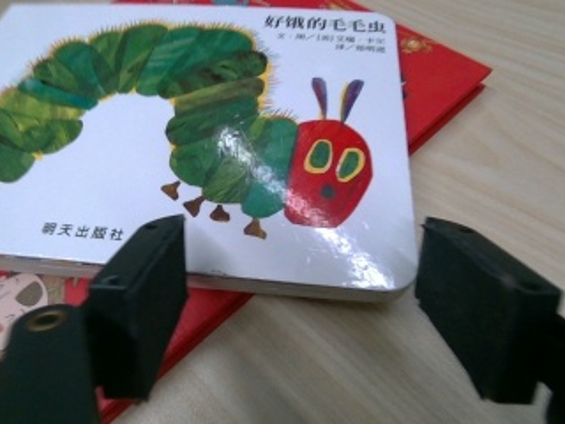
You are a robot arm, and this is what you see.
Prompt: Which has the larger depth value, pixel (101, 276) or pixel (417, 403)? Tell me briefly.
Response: Pixel (417, 403).

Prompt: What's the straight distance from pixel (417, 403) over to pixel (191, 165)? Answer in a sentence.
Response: I get 9.7 centimeters.

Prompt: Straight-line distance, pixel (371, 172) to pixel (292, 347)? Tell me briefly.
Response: 6.0 centimeters or so.

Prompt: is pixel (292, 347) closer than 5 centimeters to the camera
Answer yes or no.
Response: No.

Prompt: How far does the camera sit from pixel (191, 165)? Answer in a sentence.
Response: I'd say 12.4 centimeters.

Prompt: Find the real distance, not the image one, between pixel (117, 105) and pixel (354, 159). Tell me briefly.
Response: Around 8.7 centimeters.

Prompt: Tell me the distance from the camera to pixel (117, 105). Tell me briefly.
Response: About 13.7 centimeters.

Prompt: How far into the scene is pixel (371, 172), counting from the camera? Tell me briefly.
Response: Maybe 12.3 centimeters.

